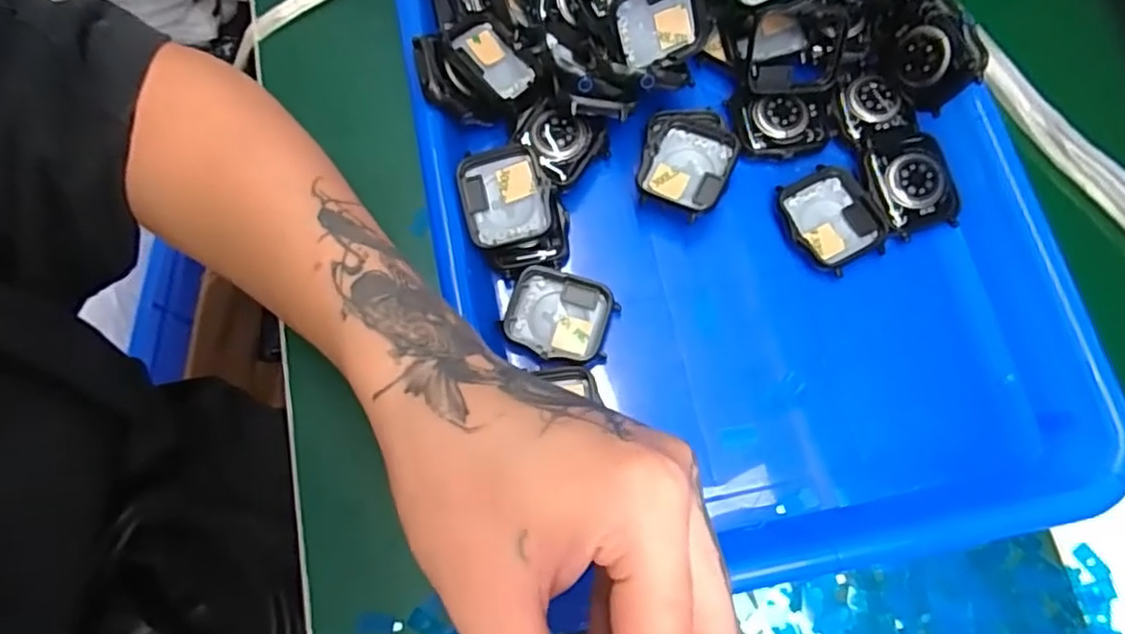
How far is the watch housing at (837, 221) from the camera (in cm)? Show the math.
Edge pixels: (790, 183), (841, 274)
True span ≈ 4.7 cm
Span in pixels = √((841 - 790)² + (274 - 183)²) = 104 px
Focal length ≈ 660 px
Distance = focal length × true span / span in pixels = 660 × 4.7 / 104 = 29.8 cm
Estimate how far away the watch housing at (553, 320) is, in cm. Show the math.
Edge pixels: (509, 297), (605, 335)
True span ≈ 4.6 cm
Span in pixels = √((605 - 509)² + (335 - 297)²) = 103 px
Distance = focal length × true span / span in pixels = 660 × 4.6 / 103 = 29.5 cm
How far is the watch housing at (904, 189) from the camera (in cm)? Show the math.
Edge pixels: (890, 129), (923, 229)
True span ≈ 4.7 cm
Span in pixels = √((923 - 890)² + (229 - 129)²) = 105 px
Distance = focal length × true span / span in pixels = 660 × 4.7 / 105 = 29.5 cm
